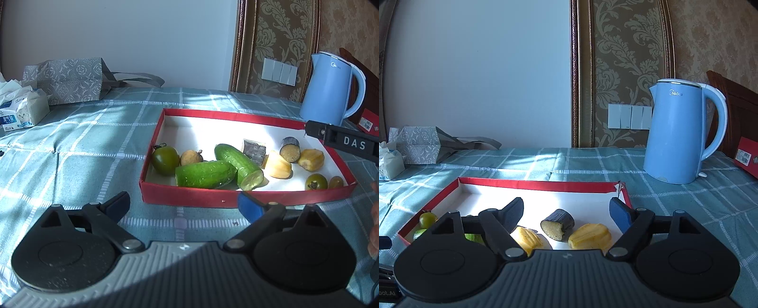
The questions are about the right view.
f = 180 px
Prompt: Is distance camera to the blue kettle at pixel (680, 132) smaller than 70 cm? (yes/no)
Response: Yes

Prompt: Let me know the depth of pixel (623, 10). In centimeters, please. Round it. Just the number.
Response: 47

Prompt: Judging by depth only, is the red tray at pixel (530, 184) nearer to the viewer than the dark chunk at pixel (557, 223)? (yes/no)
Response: No

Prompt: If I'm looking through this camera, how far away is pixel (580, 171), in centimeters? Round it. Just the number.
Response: 42

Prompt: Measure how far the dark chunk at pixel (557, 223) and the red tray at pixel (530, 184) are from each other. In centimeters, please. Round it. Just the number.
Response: 12

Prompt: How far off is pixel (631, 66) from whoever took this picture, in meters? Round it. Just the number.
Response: 0.55

